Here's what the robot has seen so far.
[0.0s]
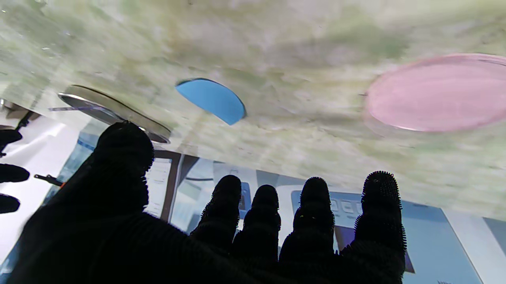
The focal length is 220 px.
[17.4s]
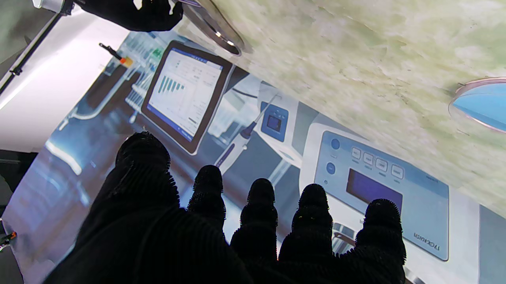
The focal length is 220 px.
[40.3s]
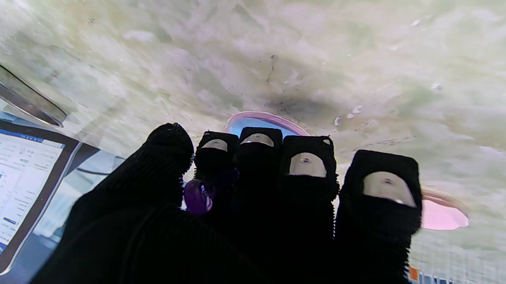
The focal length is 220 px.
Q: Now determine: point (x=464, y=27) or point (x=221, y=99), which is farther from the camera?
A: point (x=221, y=99)
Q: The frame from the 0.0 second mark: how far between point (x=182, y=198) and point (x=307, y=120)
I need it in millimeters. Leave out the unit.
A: 584
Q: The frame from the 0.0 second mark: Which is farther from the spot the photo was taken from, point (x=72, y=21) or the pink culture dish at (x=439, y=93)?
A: point (x=72, y=21)
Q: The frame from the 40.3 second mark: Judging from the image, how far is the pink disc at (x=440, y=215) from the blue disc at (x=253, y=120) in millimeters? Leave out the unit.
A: 198
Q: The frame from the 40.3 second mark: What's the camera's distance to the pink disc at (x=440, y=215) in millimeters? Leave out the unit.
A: 201
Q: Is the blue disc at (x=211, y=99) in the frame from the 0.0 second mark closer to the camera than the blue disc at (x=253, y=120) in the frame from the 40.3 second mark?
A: No.
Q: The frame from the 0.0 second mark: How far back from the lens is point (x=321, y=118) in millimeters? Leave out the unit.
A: 205
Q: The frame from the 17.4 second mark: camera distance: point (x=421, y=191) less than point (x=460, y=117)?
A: No.
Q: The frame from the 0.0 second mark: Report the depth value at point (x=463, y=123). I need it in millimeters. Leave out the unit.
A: 152
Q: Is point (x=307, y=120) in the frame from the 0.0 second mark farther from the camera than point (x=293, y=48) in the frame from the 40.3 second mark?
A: Yes.
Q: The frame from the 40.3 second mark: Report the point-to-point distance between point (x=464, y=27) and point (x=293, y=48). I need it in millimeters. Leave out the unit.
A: 69
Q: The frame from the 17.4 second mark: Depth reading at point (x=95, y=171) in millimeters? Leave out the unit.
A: 912
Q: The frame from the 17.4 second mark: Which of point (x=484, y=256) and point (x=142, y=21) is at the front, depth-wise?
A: point (x=142, y=21)
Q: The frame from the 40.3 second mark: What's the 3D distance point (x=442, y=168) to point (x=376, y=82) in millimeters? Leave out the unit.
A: 97
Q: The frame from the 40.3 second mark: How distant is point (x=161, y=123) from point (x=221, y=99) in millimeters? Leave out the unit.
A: 120
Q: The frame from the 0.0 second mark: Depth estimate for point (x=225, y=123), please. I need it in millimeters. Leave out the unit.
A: 288
